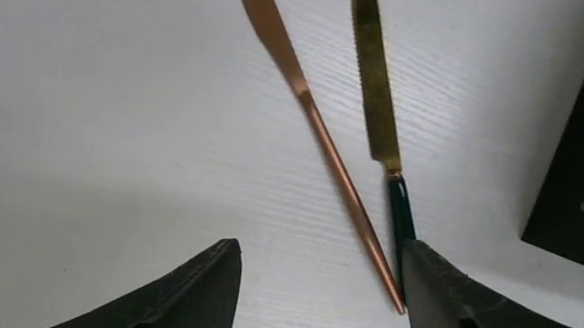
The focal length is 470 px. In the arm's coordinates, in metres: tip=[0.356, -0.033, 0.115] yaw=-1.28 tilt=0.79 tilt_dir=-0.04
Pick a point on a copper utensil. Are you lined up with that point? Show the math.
Copper utensil: at (258, 4)
Spot straight below the gripper: (262, 200)
Error right in the image ~ 0.000 m
Error up in the image ~ 0.098 m
Image right, in the arm's axes = (cos(yaw), sin(yaw)) = (cos(-1.28), sin(-1.28)) = (0.287, -0.958)
Image up, in the arm's axes = (-sin(yaw), cos(yaw)) = (0.958, 0.287)
Move = error right * image right + error up * image up = 0.000 * (0.287, -0.958) + 0.098 * (0.958, 0.287) = (0.094, 0.028) m
New position = tip + move = (0.356, -0.033) + (0.094, 0.028) = (0.450, -0.005) m
Length of the move = sqrt(0.094**2 + 0.028**2) = 0.098 m
Lined up (within 0.02 m)? 0.098 >= 0.02, so no
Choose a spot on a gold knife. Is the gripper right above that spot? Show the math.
Gold knife: at (377, 95)
Spot straight below the gripper: (262, 200)
Error right in the image ~ 0.063 m
Error up in the image ~ 0.054 m
Image right, in the arm's axes = (cos(yaw), sin(yaw)) = (cos(-1.28), sin(-1.28)) = (0.287, -0.958)
Image up, in the arm's axes = (-sin(yaw), cos(yaw)) = (0.958, 0.287)
Move = error right * image right + error up * image up = 0.063 * (0.287, -0.958) + 0.054 * (0.958, 0.287) = (0.070, -0.045) m
New position = tip + move = (0.356, -0.033) + (0.070, -0.045) = (0.426, -0.078) m
Length of the move = sqrt(0.070**2 + (-0.045)**2) = 0.083 m
Lined up (within 0.02 m)? 0.083 >= 0.02, so no
